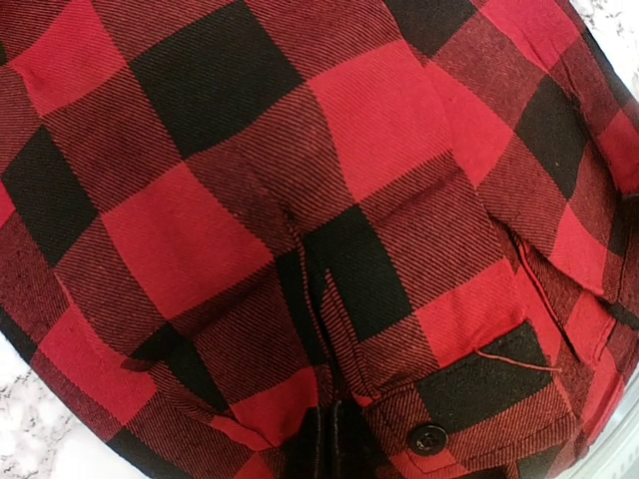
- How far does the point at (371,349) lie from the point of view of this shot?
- Estimated at 8.9 cm.
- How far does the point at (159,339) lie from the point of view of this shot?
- Estimated at 8.3 cm.
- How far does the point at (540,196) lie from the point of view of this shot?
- Estimated at 10.1 cm.
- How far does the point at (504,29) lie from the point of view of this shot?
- Estimated at 9.8 cm.
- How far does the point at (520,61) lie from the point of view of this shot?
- Estimated at 9.9 cm.
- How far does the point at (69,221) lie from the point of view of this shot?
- Estimated at 7.9 cm.
